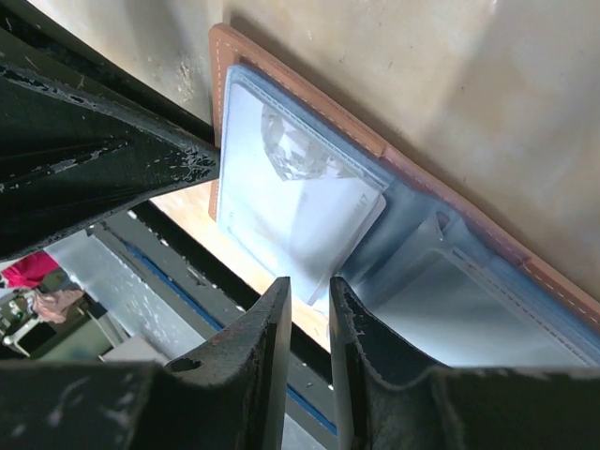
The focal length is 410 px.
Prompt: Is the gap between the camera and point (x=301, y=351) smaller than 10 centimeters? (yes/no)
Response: no

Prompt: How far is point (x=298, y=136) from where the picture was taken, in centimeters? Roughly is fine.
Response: 11 centimeters

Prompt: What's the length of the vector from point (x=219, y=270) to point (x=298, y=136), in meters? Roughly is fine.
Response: 0.17 meters

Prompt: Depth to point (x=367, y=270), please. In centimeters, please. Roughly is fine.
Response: 13 centimeters

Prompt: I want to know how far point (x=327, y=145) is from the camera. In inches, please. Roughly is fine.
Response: 4 inches

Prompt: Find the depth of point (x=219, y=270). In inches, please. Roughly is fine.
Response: 10 inches

